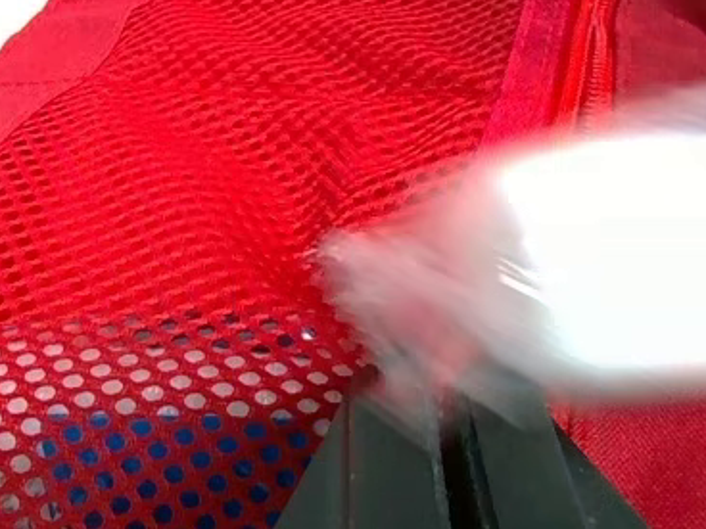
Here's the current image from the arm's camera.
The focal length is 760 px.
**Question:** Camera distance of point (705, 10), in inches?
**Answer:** 6.6 inches.

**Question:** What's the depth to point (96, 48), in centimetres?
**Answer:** Point (96, 48) sits about 14.9 centimetres away.

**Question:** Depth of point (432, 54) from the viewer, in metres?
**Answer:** About 0.139 metres from the camera.

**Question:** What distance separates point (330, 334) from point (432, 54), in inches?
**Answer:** It's about 2.6 inches.

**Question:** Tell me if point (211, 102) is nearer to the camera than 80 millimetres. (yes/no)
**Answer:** no

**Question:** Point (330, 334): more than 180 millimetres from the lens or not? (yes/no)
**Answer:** no

